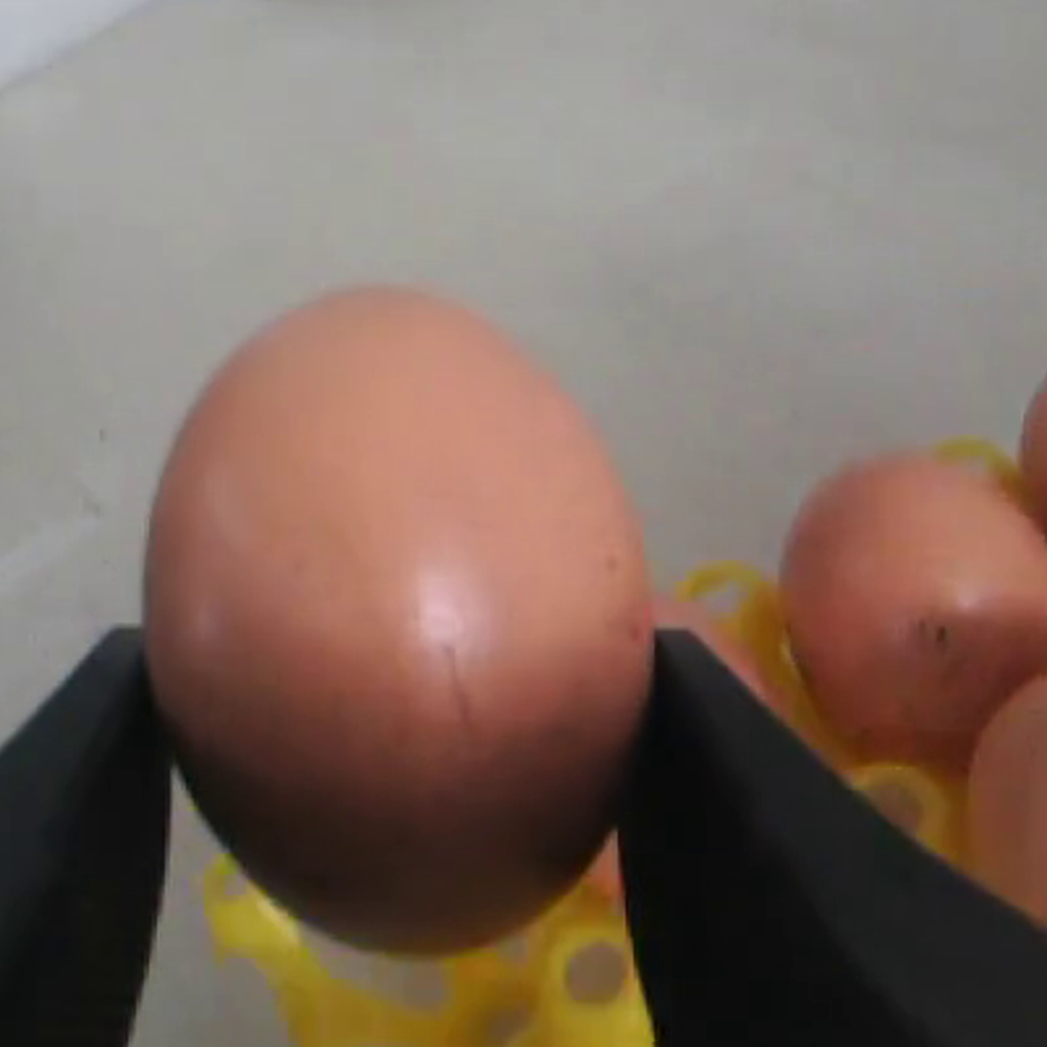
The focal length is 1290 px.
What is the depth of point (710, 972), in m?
0.096
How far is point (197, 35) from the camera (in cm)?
67.1
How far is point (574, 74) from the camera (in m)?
0.492
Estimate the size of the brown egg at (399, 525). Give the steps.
Real size ≈ 5.6 cm
Opposite edges: (399, 291), (399, 951)
Size in pixels = 951 - 291 = 660 px
